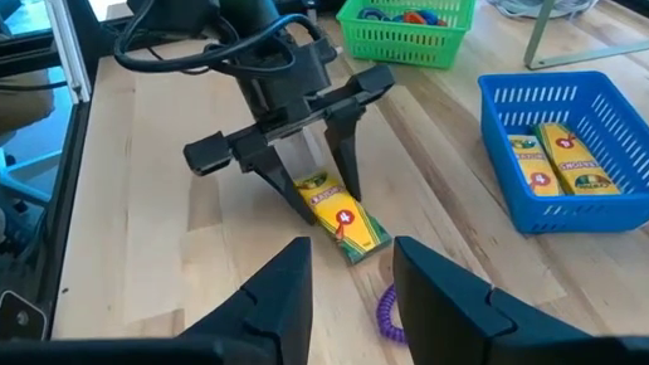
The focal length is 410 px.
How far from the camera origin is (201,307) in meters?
0.296

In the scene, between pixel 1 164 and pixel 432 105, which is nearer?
pixel 432 105

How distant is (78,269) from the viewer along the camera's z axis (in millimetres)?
325

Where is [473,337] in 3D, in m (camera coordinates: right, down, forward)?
(0.023, 0.024, 0.063)

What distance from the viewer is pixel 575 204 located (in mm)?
278

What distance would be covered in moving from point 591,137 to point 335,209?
24.6cm

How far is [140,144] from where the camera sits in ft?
1.415

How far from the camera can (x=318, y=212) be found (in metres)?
0.328

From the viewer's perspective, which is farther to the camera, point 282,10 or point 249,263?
point 282,10

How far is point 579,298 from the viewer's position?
0.284 metres

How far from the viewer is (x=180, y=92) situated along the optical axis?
49.3 centimetres

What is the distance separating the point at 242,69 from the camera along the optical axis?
0.276 metres

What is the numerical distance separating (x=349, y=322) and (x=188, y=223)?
0.164 metres

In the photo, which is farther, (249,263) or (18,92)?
(18,92)

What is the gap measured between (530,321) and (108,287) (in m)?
0.325

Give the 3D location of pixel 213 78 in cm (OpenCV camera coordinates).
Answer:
(-14.0, -13.1, 51.0)

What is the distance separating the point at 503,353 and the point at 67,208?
0.411 metres
